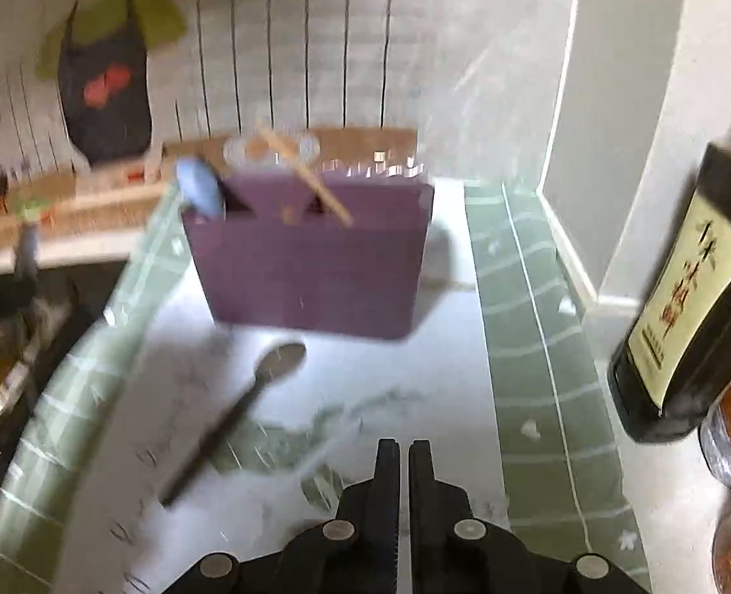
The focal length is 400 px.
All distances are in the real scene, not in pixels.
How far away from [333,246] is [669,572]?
1.051 ft

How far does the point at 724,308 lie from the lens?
6.06 inches

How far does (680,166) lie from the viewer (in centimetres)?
19.7

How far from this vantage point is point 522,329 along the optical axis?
1.015 feet

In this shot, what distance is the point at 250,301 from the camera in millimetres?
315

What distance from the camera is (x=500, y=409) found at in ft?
0.87

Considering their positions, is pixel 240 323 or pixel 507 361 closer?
pixel 507 361

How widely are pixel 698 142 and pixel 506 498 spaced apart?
27.3 centimetres

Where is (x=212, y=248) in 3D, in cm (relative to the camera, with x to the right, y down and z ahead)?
(-11.7, -3.9, 28.7)

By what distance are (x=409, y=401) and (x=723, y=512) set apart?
26.9 centimetres

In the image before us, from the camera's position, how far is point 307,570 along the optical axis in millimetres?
57

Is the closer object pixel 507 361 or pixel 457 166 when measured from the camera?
pixel 507 361

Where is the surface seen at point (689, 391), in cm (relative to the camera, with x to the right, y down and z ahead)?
(21.2, 5.5, 19.1)

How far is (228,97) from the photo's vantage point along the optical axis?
393 millimetres

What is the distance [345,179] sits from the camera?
1.054 feet

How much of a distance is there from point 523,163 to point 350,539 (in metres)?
0.44

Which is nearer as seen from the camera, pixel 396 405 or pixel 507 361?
pixel 396 405
